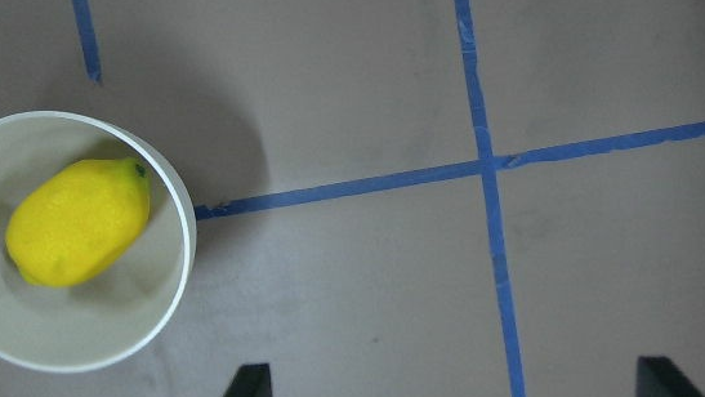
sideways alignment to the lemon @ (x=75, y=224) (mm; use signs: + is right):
-222
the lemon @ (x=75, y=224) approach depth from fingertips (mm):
218
